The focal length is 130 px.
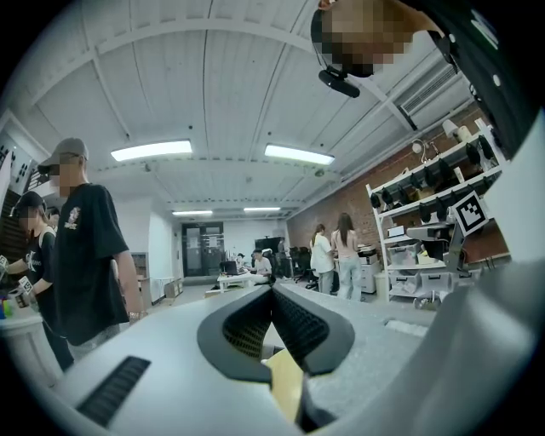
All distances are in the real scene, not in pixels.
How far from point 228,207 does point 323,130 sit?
12.136ft

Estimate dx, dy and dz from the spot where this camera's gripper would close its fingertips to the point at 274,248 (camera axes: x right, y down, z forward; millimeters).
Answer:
(115, 1154, 5367)

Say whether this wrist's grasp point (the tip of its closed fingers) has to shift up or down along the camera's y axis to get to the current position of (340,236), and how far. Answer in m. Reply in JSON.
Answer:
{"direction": "down", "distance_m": 0.209}

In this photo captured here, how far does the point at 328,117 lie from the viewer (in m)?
1.615

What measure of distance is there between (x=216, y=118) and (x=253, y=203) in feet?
11.082

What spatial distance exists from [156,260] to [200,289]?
1.895 meters

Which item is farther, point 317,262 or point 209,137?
point 317,262

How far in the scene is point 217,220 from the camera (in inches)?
204.12

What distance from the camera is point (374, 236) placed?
2.523 m

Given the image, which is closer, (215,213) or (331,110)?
(331,110)

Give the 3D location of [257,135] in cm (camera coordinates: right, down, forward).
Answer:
(-23.7, -141.7, 191.4)

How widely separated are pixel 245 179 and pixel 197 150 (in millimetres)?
1430

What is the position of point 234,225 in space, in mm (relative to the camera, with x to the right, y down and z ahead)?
(-1577, 206, 5326)

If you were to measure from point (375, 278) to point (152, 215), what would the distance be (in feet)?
18.329

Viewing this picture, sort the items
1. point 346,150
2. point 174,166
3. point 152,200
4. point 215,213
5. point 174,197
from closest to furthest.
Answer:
point 174,166 < point 346,150 < point 152,200 < point 174,197 < point 215,213

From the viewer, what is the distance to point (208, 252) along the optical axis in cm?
497.1

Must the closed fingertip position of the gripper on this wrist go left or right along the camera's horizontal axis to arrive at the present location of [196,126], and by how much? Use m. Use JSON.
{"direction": "left", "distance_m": 1.127}

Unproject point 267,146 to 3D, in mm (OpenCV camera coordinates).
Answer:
(-57, -1066, 1686)

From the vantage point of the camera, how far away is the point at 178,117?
4.103ft

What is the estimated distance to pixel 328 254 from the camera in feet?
7.459

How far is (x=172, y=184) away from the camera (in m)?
2.783

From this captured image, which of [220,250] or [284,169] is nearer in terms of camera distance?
[284,169]

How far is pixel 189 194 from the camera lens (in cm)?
349.1

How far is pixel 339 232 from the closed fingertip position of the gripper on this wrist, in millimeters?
2180

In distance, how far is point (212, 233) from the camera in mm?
5133

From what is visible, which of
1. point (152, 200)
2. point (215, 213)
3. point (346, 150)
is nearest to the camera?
point (346, 150)

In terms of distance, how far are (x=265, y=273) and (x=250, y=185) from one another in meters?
2.407
